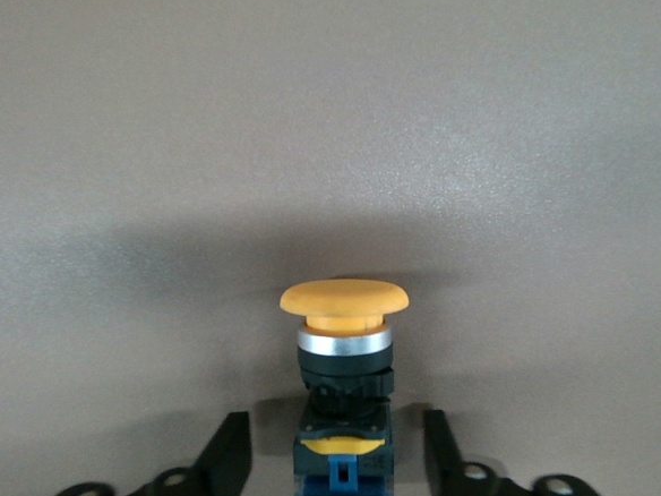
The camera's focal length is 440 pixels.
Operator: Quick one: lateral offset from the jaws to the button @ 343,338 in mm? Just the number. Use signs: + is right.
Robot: 4
